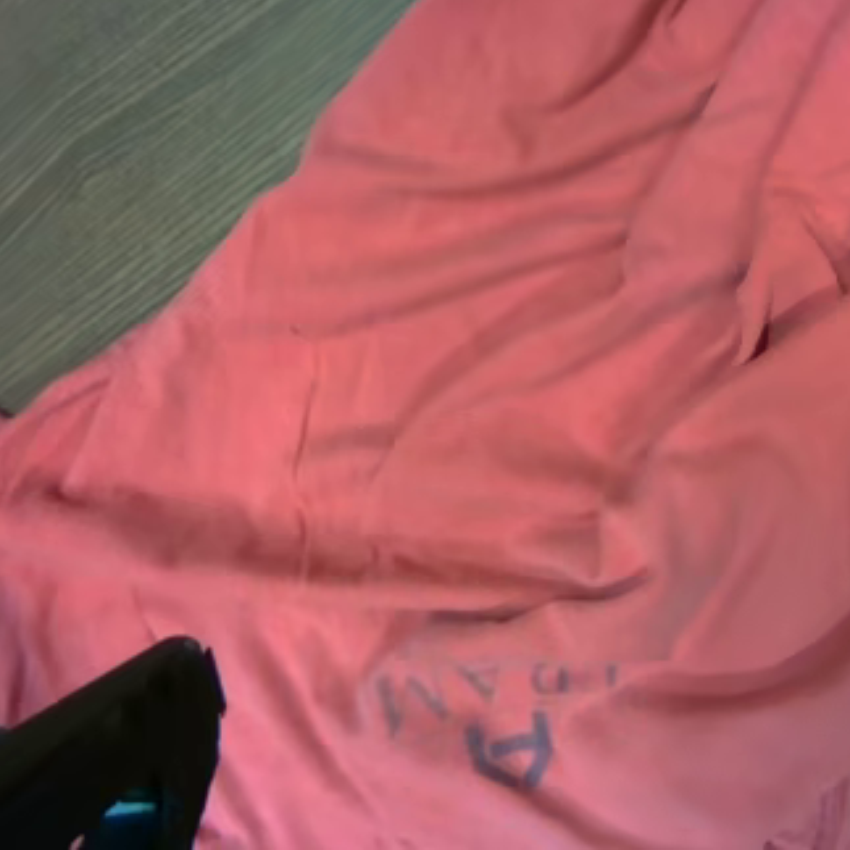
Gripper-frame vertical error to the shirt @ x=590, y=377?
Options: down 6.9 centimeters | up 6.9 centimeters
down 6.9 centimeters

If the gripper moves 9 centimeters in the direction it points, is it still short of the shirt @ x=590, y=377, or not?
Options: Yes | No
Yes

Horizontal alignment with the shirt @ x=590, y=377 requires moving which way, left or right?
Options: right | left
right

